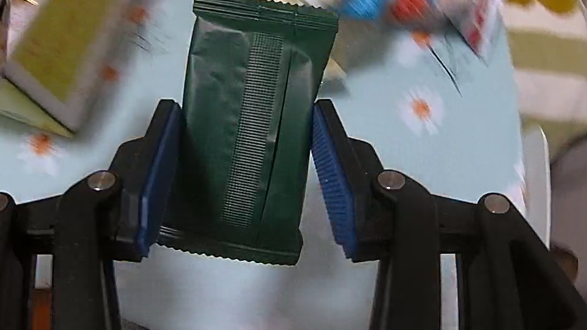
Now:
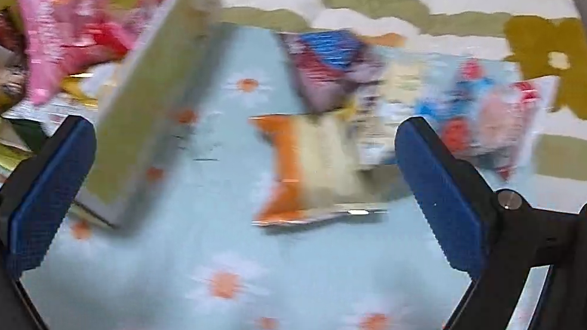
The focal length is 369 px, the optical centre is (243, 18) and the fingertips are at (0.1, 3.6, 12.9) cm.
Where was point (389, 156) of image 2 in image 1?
out of view
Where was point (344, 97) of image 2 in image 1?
out of view
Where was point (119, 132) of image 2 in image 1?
[65, 25]
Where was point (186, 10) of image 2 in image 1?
out of view
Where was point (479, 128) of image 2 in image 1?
out of view
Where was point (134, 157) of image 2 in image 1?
[86, 53]
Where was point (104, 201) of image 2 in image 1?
[59, 99]
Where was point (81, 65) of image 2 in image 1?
out of view
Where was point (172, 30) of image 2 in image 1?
out of view
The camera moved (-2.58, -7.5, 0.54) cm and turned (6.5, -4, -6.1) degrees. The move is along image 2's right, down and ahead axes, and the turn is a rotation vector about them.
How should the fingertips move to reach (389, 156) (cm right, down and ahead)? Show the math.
Match in image 1: out of view, so can't triangulate
Estimated depth ≈ 22.8 cm
Right of the camera ≈ 10.2 cm
Down from the camera ≈ 9.6 cm
From the fingertips = (right, down, depth) - fingertips = (10.2, 9.6, 22.8) - (0.1, 3.6, 12.9) = (10.1, 6.0, 9.9) cm
Between the fingers? no
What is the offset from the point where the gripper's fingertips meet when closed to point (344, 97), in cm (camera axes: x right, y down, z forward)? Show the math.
Match in image 1: out of view, so can't triangulate
Estimated depth ≈ 30.8 cm
Right of the camera ≈ 8.8 cm
Down from the camera ≈ 6.9 cm
From the fingertips = (right, down, depth) - fingertips = (8.8, 6.9, 30.8) - (0.1, 3.6, 12.9) = (8.7, 3.3, 17.9) cm
Between the fingers? no
